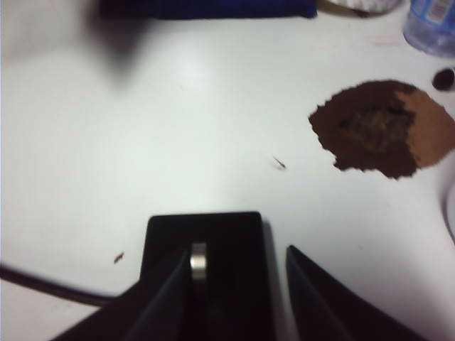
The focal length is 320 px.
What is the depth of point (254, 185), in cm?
17.4
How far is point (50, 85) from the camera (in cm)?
23.6
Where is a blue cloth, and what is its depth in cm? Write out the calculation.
Location: (160, 12)
Opposite edges: (102, 9), (316, 9)
Size in pixels = 316 - 102 = 214 px
True size ≈ 20.5 cm
Depth = focal length · true size / size in pixels = 320 · 20.5 / 214 = 30.7 cm
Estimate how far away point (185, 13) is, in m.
0.309
